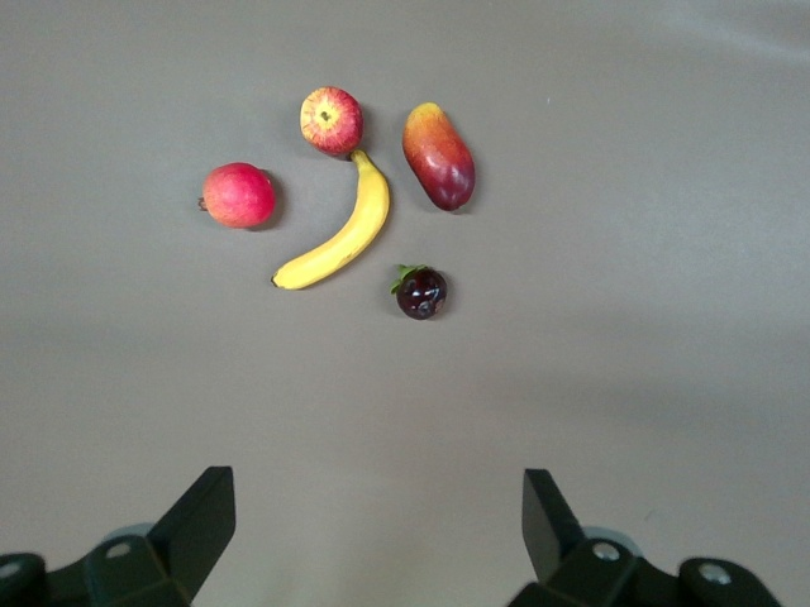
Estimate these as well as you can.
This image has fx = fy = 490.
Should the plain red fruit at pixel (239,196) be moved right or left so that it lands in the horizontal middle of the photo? right
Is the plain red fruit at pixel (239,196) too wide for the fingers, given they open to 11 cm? no
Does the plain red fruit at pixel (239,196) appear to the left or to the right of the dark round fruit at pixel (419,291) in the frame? left
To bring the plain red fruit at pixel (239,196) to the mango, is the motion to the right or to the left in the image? right
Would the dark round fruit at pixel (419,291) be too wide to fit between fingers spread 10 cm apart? no
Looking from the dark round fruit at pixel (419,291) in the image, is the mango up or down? up
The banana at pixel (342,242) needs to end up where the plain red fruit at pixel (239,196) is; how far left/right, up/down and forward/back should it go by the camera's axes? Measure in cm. left: 11.2 cm, up: 4.8 cm, back: 2.1 cm
